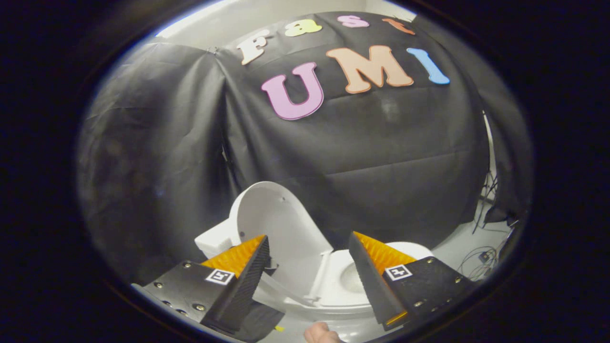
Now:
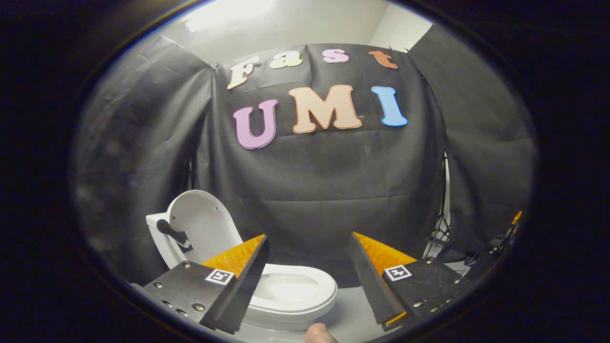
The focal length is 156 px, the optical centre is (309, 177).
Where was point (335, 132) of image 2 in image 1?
[391, 90]
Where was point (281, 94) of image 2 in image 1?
[316, 57]
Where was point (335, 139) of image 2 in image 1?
[393, 97]
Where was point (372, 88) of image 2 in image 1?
[408, 50]
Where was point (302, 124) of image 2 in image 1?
[355, 83]
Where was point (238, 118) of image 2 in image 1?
[269, 90]
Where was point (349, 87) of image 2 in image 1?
[387, 48]
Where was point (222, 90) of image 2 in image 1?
[236, 68]
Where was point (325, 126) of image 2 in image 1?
[379, 84]
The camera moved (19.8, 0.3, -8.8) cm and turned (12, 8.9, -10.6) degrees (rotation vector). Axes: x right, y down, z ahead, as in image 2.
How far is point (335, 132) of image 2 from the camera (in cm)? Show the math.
In image 1: (391, 90)
Lens distortion: too large to triangulate
Estimated depth ≈ 70.3 cm
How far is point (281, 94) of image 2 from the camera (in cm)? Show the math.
In image 1: (316, 57)
Lens distortion: too large to triangulate
Estimated depth ≈ 73.4 cm
